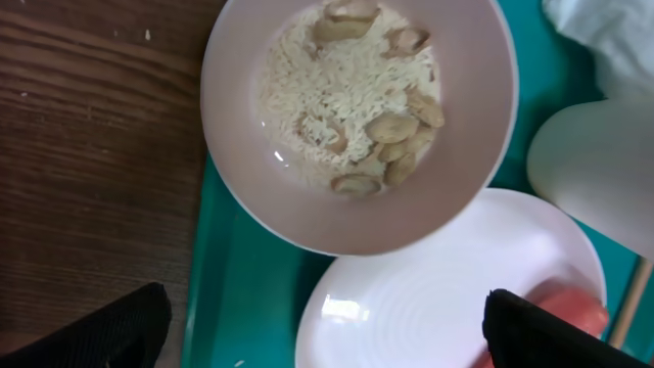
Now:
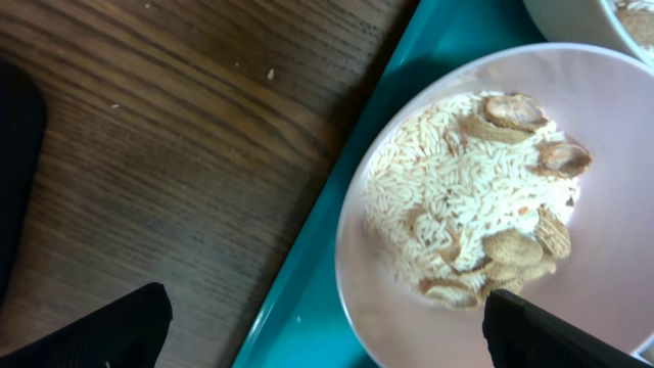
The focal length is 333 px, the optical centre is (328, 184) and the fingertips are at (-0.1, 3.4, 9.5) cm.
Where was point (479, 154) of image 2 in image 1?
[337, 54]
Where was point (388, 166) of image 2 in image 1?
[269, 86]
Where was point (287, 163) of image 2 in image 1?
[186, 107]
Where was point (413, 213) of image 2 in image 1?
[300, 120]
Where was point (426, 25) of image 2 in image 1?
out of view
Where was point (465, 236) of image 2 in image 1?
[349, 129]
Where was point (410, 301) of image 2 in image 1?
[329, 200]
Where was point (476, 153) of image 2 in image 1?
[334, 53]
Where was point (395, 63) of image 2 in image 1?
out of view
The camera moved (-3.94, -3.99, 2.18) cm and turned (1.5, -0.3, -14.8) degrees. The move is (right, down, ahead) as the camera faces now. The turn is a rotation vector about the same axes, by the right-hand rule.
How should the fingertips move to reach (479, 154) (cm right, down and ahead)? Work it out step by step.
Same point in image 1: (337, 54)
Lens distortion: small
With the camera's turn undone = (337, 54) rotated by (-1.5, 0.3, 14.8) degrees = (370, 71)
Shift in x = 370 − 479 = -109 px
Pixels from centre = 370 − 328 = 42 px
Depth = (focal length × move right − pixels from centre × move ahead) ÷ shift = (333 × (-3.94) − 42 × 2.18) ÷ (-109) = (-1312.02 − 91.56) ÷ (-109) = -1403.58 ÷ (-109) = 12.9 cm
Right of the camera = (x − centre x) × depth ÷ focal length = (479 − 328) × 12.9 ÷ 333 = 5.8 cm
Down from the camera = (y − centre y) × depth ÷ focal length = (154 − 184) × 12.9 ÷ 333 = -1.2 cm
From the fingertips = (right, down, depth) − fingertips = (5.8, -1.2, 12.9) − (-0.1, 3.4, 9.5) = (5.9, -4.6, 3.4) cm
Would the fingertips close on that exact spot? no
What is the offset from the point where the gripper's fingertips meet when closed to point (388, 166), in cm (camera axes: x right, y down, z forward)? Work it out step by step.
Same point in image 1: (269, 86)
Lens distortion: small
With the camera's turn undone = (269, 86) rotated by (-1.5, 0.3, 14.8) degrees = (297, 84)
Shift in x = 297 − 388 = -91 px
Pixels from centre = 297 − 328 = -31 px
Depth = (focal length × move right − pixels from centre × move ahead) ÷ shift = (333 × (-3.94) − (-31) × 2.18) ÷ (-91) = (-1312.02 − (-67.58)) ÷ (-91) = -1244.44 ÷ (-91) = 13.7 cm
Right of the camera = (x − centre x) × depth ÷ focal length = (388 − 328) × 13.7 ÷ 333 = 2.5 cm
Down from the camera = (y − centre y) × depth ÷ focal length = (166 − 184) × 13.7 ÷ 333 = -0.7 cm
From the fingertips = (right, down, depth) − fingertips = (2.5, -0.7, 13.7) − (-0.1, 3.4, 9.5) = (2.6, -4.1, 4.2) cm
Would the fingertips close on that exact spot? no
